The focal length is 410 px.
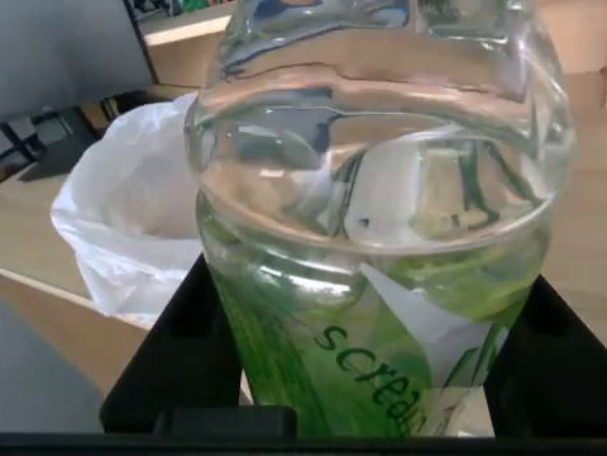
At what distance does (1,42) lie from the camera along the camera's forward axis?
0.796m

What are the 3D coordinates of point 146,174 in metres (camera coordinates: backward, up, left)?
(-0.523, 0.067, 0.194)

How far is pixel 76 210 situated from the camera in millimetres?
459

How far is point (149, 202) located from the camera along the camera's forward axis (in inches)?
20.74

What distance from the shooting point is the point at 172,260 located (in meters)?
0.409

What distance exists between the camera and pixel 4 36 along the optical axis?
787 millimetres

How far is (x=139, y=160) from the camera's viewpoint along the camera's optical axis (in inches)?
20.26

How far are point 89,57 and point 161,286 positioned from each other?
554 millimetres

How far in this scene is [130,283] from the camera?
0.393m

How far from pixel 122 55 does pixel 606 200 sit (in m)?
0.734

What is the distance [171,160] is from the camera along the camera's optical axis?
0.535 m

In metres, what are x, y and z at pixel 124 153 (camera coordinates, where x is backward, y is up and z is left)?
(-0.502, 0.088, 0.212)

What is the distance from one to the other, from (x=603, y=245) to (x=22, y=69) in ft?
3.194

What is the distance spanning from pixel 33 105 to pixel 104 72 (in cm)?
20.9

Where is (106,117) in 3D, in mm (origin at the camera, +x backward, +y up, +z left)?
(-909, 238, 422)

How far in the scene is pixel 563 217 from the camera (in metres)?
0.377
